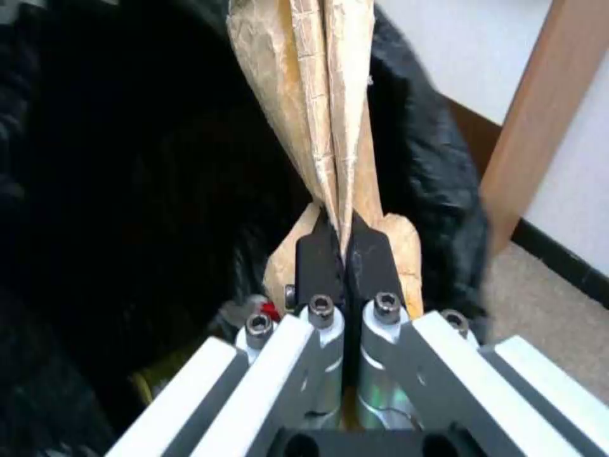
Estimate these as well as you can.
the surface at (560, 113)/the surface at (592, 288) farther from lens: the surface at (592, 288)
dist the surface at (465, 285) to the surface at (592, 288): 29.1 inches
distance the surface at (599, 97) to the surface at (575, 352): 14.6 inches
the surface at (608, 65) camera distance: 22.5 inches
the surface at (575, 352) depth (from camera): 22.5 inches
